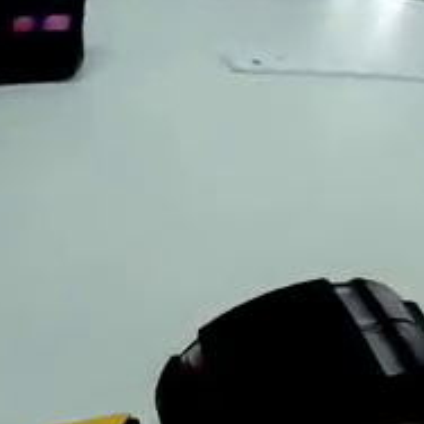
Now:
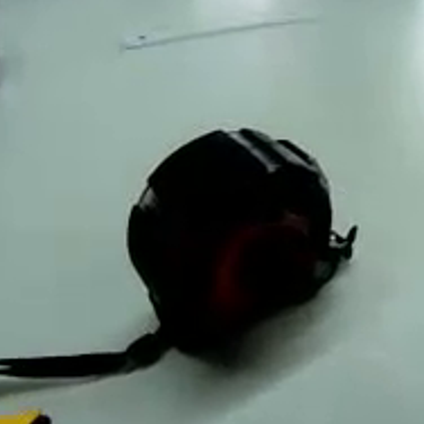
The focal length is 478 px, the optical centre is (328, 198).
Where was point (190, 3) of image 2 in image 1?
[311, 33]
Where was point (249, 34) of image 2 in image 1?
[374, 85]
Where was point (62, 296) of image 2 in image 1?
[72, 385]
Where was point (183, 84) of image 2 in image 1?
[290, 130]
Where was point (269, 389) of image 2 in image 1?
out of view
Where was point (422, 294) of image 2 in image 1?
out of view
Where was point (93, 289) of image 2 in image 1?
[113, 388]
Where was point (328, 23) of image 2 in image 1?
out of view
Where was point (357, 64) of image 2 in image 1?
out of view
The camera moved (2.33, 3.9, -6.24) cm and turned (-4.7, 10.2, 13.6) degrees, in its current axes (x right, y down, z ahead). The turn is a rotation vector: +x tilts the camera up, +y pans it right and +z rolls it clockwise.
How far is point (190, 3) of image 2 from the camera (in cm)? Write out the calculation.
Match in image 1: (311, 33)
Lens distortion: too large to triangulate
Depth by eye ≈ 70.1 cm
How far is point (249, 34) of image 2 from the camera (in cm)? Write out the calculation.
Match in image 1: (374, 85)
Lens distortion: too large to triangulate
Depth by eye ≈ 58.1 cm
